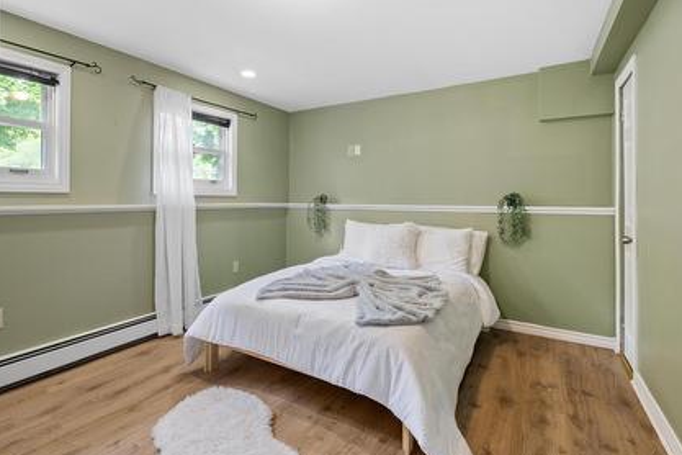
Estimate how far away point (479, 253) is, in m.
2.917
